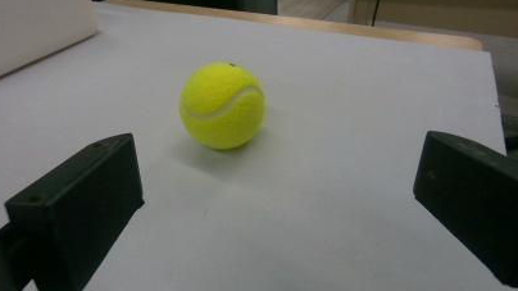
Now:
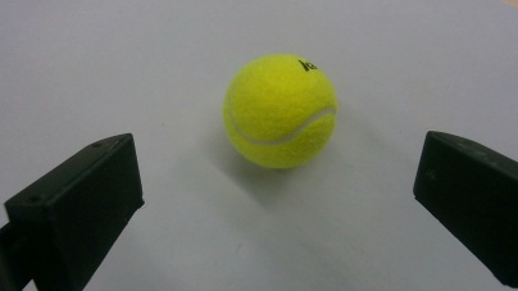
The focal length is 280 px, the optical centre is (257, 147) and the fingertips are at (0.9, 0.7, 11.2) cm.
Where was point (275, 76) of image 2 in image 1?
[210, 69]
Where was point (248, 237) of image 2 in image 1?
[212, 204]
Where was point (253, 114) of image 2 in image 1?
[198, 95]
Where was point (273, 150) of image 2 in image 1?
[219, 119]
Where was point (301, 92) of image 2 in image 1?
[230, 75]
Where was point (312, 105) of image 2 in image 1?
[239, 82]
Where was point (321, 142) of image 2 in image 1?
[254, 113]
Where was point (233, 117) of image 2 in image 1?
[186, 104]
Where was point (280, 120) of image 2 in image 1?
[218, 94]
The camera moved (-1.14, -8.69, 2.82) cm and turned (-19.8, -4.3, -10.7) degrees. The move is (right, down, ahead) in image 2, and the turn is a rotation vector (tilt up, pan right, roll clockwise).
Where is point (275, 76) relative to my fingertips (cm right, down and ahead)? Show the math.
Match in image 1: (210, 69)
Lens distortion: small
With the camera's turn undone = (210, 69) rotated by (19.8, 4.3, 10.7) degrees = (253, -57)
Shift in y = -57 - 76 = -133 px
Pixels from centre = -57 - 147 = -204 px
Depth = (focal length * move down - pixels from centre * move ahead) / shift = (280 * (-8.69) - (-204) * 2.82) / (-133) = (-2433.2 - (-575.28)) / (-133) = -1857.92 / (-133) = 14.0 cm
Right of the camera = (x - centre x) * depth / focal length = (275 - 257) * 14.0 / 280 = 0.9 cm
Down from the camera = (y - centre y) * depth / focal length = (76 - 147) * 14.0 / 280 = -3.5 cm
Offset = (right, down, depth) - fingertips = (0.9, -3.5, 14.0) - (0.9, 0.7, 11.2) = (0.0, -4.2, 2.8) cm
Between the fingers? no
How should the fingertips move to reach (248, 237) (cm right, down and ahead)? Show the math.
Match in image 1: (212, 204)
Lens distortion: small
With the camera's turn undone = (212, 204) rotated by (19.8, 4.3, 10.7) degrees = (233, 99)
Shift in y = 99 - 237 = -138 px
Pixels from centre = 99 - 147 = -48 px
Depth = (focal length * move down - pixels from centre * move ahead) / shift = (280 * (-8.69) - (-48) * 2.82) / (-138) = (-2433.2 - (-135.36)) / (-138) = -2297.84 / (-138) = 16.7 cm
Right of the camera = (x - centre x) * depth / focal length = (248 - 257) * 16.7 / 280 = -0.5 cm
Down from the camera = (y - centre y) * depth / focal length = (237 - 147) * 16.7 / 280 = 5.4 cm
Offset = (right, down, depth) - fingertips = (-0.5, 5.4, 16.7) - (0.9, 0.7, 11.2) = (-1.4, 4.7, 5.5) cm
Between the fingers? no
